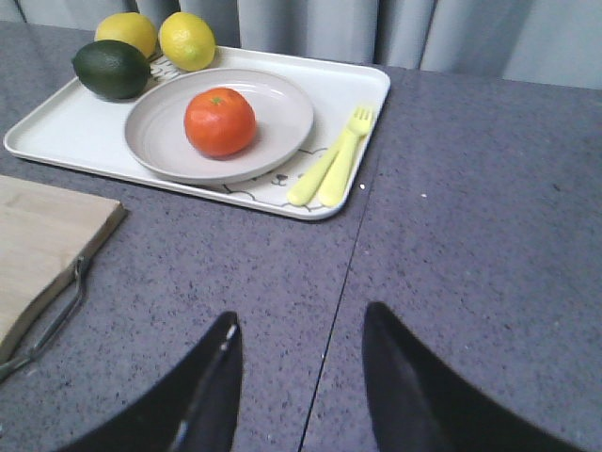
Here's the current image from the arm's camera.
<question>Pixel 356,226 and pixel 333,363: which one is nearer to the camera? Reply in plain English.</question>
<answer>Comparing how far pixel 356,226 and pixel 333,363 are from the camera, the nearer is pixel 333,363.</answer>
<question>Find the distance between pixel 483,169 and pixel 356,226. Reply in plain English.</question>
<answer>Measured in 3D, the distance from pixel 483,169 to pixel 356,226 is 15.0 centimetres.</answer>
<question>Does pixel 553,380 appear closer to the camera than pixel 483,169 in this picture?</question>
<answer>yep</answer>
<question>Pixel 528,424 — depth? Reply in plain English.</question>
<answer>Pixel 528,424 sits 6.6 centimetres from the camera.</answer>
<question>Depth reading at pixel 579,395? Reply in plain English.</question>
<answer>The distance between the lens and pixel 579,395 is 30.5 centimetres.</answer>
